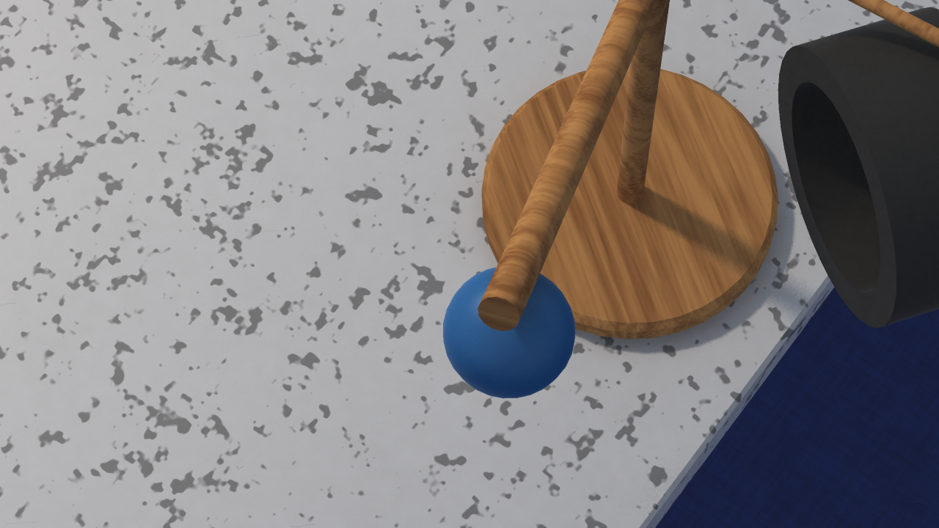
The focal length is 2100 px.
**Question:** Could you work out the distance between the point at (109,277) and the ball near (513,350)? Round it.
**Answer:** 36 centimetres

**Question:** What's the camera depth reading for the point at (764,220)? Round it.
**Answer:** 92 centimetres

**Question:** Looking at this photo, what's the depth of the ball near (513,350)? Round it.
**Answer:** 61 centimetres

**Question:** For this image, determine the depth of the point at (244,378). Round it.
**Answer:** 91 centimetres

**Question:** how far is it the point at (855,20) to the point at (502,162)
Round it.
**Answer:** 18 centimetres

**Question:** depth of the point at (109,277)
Round it.
**Answer:** 93 centimetres

**Question:** Depth estimate for the point at (42,146), please. Round it.
**Answer:** 96 centimetres

**Question:** What's the distance from my viewpoint to the point at (654,160)? Round it.
**Answer:** 94 centimetres

